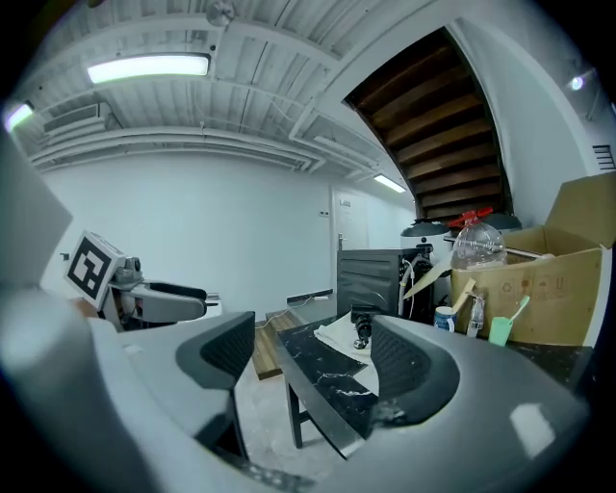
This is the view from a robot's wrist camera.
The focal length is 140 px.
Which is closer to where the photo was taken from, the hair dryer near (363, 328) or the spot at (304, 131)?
The hair dryer near (363, 328), it seems.
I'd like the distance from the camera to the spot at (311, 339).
16.8 in, roughly.
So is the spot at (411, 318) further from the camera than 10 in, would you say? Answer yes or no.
yes
